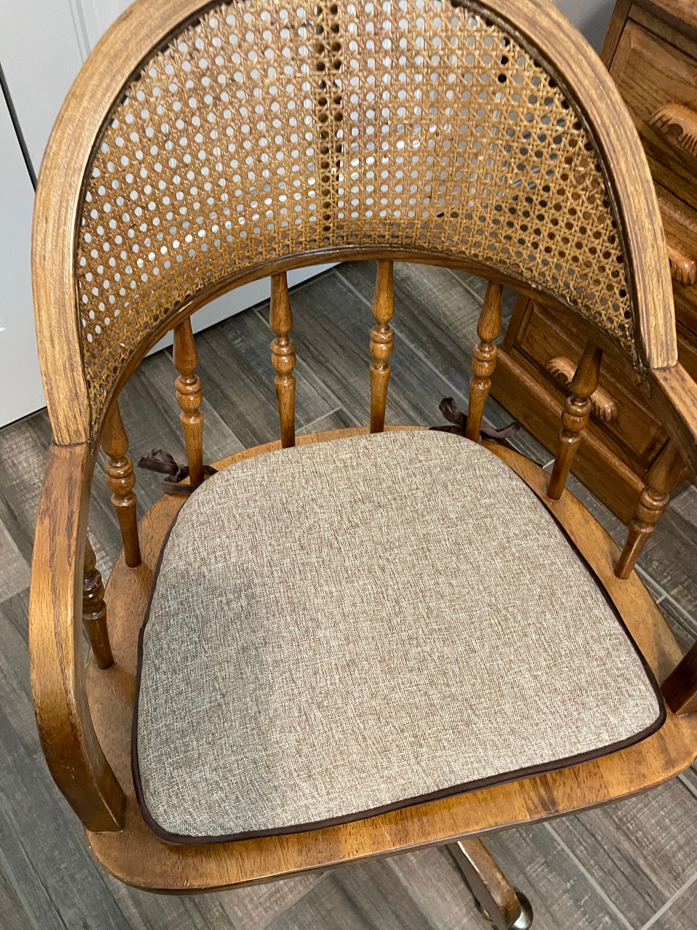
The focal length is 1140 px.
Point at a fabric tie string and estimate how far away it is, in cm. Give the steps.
Pixel: (462, 423)
Edges: (439, 409), (514, 435)
Size in the image = sqrt((514 - 439)^2 + (435 - 409)^2) = 79 px
True size: about 7.3 cm
Depth = focal length * true size / size in the image = 1140 * 7.3 / 79 = 105.3 cm
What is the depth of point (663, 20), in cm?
110.6
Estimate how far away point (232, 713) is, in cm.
85.0
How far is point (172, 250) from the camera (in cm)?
88.3
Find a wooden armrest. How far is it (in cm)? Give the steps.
Pixel: (65, 644)
Edges: (54, 445), (88, 827)
Size in the image = sqrt((88 - 54)^2 + (827 - 445)^2) = 384 px
True size: about 25.1 cm
Depth = focal length * true size / size in the image = 1140 * 25.1 / 384 = 74.5 cm
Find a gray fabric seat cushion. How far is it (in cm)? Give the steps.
Pixel: (368, 639)
Edges: (141, 680), (606, 602)
Size in the image = sqrt((606 - 141)^2 + (680 - 602)^2) = 471 px
True size: about 36.7 cm
Depth = focal length * true size / size in the image = 1140 * 36.7 / 471 = 88.8 cm
